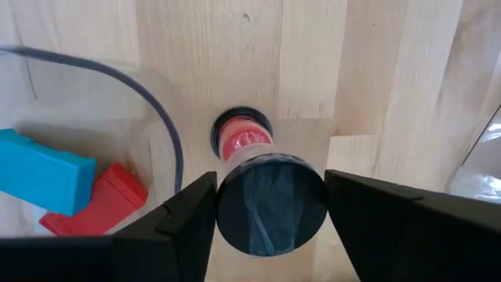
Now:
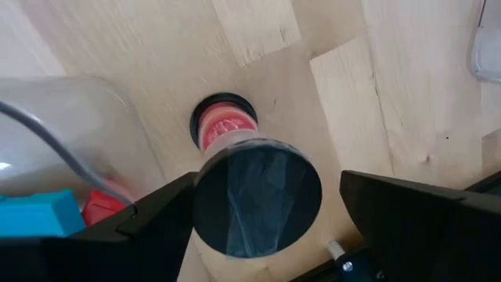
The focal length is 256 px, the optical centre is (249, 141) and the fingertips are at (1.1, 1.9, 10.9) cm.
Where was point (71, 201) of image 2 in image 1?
[92, 170]
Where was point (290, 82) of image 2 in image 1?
[309, 147]
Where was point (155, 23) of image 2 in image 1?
[229, 57]
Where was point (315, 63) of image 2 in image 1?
[334, 140]
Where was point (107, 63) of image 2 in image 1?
[176, 71]
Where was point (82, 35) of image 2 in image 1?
[169, 42]
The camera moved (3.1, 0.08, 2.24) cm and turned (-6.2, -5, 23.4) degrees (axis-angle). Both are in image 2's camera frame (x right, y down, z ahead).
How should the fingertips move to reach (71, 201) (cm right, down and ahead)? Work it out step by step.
In image 1: (92, 170)
Lens distortion: small
Without the rotation = (92, 170) rotated by (6.2, 5, -23.4) degrees = (140, 194)
Shift in x = 140 - 71 = 69 px
Pixels from centre = 140 - 249 = -109 px
Depth = (focal length · move right - pixels from centre · move ahead) / shift = (256 · 3.1 - (-109) · 2.24) / 69 = (793.6 - (-244.16)) / 69 = 1037.76 / 69 = 15.0 cm
Right of the camera = (x - centre x) · depth / focal length = (71 - 249) · 15.0 / 256 = -10.4 cm
Down from the camera = (y - centre y) · depth / focal length = (201 - 141) · 15.0 / 256 = 3.5 cm
Offset = (right, down, depth) - fingertips = (-10.4, 3.5, 15.0) - (1.1, 1.9, 10.9) = (-11.5, 1.6, 4.1) cm
If I closed now, would that point be between the fingertips? no
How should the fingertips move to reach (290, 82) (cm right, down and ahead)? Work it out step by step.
In image 1: (309, 147)
Lens distortion: small
Without the rotation = (309, 147) rotated by (6.2, 5, -23.4) degrees = (325, 90)
Shift in x = 325 - 290 = 35 px
Pixels from centre = 325 - 249 = 76 px
Depth = (focal length · move right - pixels from centre · move ahead) / shift = (256 · 3.1 - 76 · 2.24) / 35 = (793.6 - 170.24) / 35 = 623.36 / 35 = 17.8 cm
Right of the camera = (x - centre x) · depth / focal length = (290 - 249) · 17.8 / 256 = 2.9 cm
Down from the camera = (y - centre y) · depth / focal length = (82 - 141) · 17.8 / 256 = -4.1 cm
Offset = (right, down, depth) - fingertips = (2.9, -4.1, 17.8) - (1.1, 1.9, 10.9) = (1.8, -6.0, 6.9) cm
If I closed now, would that point be between the fingertips? no
